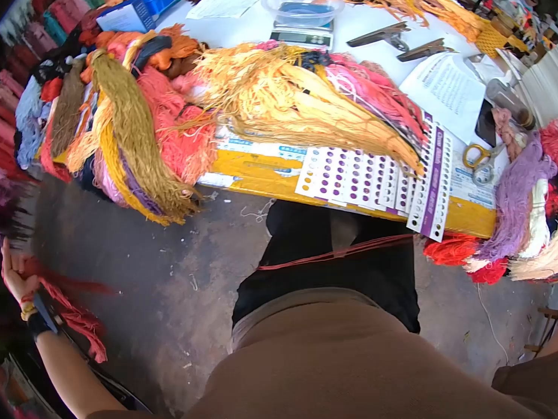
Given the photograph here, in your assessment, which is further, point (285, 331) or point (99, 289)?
point (99, 289)

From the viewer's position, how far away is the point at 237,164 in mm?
391

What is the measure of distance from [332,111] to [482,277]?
933 mm

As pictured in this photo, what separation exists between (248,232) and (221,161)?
2.149 feet

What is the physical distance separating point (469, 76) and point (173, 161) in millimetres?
829

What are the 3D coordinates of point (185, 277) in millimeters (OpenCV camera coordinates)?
(-439, 314, 984)

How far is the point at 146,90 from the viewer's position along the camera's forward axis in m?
0.353

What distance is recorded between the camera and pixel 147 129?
1.107 feet

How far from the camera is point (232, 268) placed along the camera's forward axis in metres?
0.982

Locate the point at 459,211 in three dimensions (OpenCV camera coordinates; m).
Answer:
(0.350, 0.005, 0.349)

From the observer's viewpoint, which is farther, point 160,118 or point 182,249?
point 182,249

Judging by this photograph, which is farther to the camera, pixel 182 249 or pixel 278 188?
pixel 182 249

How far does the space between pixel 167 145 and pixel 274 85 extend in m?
0.214

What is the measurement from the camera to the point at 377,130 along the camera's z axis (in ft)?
1.206

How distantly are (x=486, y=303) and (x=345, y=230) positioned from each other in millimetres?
1336

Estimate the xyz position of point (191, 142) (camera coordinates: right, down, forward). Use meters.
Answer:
(-0.153, -0.115, 0.370)

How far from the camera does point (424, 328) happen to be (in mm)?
1013

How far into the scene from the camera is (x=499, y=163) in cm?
37.5

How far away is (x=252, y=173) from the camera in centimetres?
38.5

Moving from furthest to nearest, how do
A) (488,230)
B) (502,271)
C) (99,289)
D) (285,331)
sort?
(99,289), (502,271), (488,230), (285,331)

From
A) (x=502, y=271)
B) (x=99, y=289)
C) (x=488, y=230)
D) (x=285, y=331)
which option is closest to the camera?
(x=285, y=331)

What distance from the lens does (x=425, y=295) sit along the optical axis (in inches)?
39.77

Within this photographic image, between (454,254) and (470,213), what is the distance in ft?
1.616
